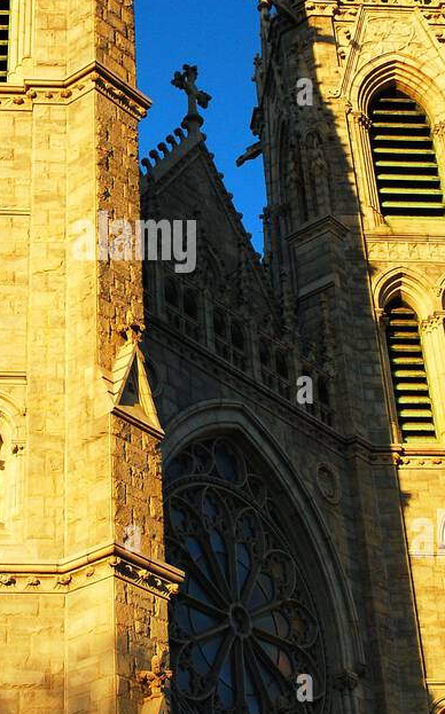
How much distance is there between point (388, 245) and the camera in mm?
30419

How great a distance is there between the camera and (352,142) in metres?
31.9

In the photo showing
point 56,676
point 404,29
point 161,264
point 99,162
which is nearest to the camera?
point 56,676

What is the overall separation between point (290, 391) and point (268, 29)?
40.8 feet

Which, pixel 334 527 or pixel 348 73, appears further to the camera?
pixel 348 73

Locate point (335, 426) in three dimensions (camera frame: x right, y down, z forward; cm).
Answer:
(202, 125, 2693)

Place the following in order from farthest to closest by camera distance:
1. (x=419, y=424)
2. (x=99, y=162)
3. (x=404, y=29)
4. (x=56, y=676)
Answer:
(x=404, y=29) → (x=419, y=424) → (x=99, y=162) → (x=56, y=676)

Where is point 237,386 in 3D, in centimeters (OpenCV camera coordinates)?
(24, 47, 2389)

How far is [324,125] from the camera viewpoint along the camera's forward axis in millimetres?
31929

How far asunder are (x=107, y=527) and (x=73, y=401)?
1.93 metres

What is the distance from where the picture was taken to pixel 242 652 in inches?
862

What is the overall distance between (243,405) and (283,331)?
3.17 metres

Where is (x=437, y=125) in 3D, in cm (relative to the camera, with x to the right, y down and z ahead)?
(468, -506, 3265)

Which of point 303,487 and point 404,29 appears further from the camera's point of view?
point 404,29

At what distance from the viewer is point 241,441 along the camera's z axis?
2382 cm

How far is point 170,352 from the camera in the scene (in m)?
22.3

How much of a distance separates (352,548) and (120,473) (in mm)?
9709

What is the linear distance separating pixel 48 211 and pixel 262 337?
275 inches

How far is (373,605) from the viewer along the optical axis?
24815mm

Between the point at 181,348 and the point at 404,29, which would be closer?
the point at 181,348

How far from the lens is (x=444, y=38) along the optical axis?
3396 cm

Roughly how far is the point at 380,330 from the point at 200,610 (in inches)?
365

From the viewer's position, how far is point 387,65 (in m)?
33.3
